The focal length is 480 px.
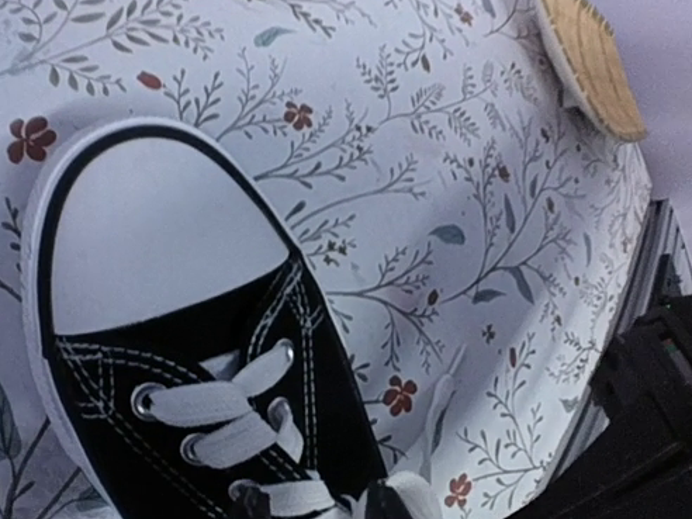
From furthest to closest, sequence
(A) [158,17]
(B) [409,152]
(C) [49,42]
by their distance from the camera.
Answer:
(B) [409,152]
(A) [158,17]
(C) [49,42]

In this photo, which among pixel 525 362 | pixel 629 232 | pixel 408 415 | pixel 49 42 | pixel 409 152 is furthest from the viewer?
pixel 629 232

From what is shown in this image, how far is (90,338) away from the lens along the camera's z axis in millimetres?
94

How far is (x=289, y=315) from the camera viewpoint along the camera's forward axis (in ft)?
0.43

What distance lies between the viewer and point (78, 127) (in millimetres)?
134

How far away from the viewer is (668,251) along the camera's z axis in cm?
49.5

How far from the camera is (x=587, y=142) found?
1.244ft

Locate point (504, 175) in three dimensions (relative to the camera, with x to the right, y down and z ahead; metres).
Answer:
(0.096, -0.051, 0.276)

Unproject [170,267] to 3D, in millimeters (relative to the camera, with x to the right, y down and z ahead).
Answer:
(-41, 2, 108)

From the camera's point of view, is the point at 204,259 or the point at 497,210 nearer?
the point at 204,259

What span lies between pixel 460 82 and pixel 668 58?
1.265 feet

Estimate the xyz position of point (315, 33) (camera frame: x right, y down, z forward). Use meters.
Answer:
(-0.013, -0.105, 0.205)

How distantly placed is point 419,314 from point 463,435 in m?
0.06

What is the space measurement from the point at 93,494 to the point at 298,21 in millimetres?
204

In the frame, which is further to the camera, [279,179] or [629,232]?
[629,232]

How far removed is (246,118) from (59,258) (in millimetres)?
100

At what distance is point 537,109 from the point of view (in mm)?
328

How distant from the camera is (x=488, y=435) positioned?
0.743 ft

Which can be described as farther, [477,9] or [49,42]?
[477,9]

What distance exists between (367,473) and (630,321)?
1.078 ft

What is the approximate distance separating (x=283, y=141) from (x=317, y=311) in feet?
0.25

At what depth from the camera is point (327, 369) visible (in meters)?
0.14

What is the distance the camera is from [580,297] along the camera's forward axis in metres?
0.31
